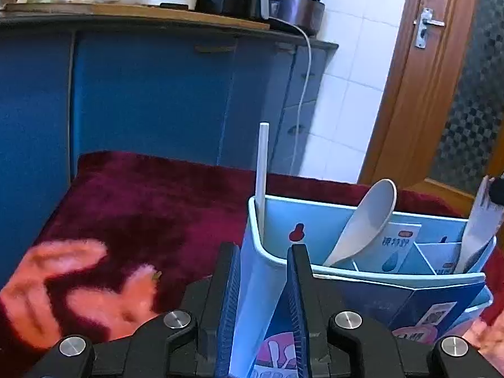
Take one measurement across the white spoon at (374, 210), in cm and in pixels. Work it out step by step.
Physical size ~ 5.7 cm
Edge pixels: (341, 260), (393, 182)
Size in the image = sqrt((393 - 341)**2 + (260 - 182)**2) = 94 px
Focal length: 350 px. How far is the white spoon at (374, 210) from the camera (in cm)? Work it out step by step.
Distance from the camera = focal length * physical size / size in the image = 350 * 5.7 / 94 = 21.2 cm
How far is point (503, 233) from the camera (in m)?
1.318
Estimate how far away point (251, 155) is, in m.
1.152
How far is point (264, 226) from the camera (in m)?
0.210
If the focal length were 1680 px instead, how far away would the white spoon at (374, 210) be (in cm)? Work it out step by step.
Distance from the camera = focal length * physical size / size in the image = 1680 * 5.7 / 94 = 101.9 cm
